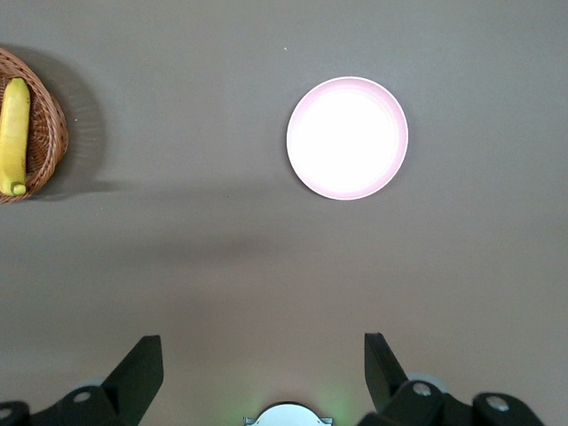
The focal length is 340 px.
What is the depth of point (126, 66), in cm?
56.1
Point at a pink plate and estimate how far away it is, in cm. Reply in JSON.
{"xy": [346, 137], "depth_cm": 57.3}
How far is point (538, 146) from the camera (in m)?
0.579
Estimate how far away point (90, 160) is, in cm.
59.8
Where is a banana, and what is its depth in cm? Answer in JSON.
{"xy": [13, 133], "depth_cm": 53.2}
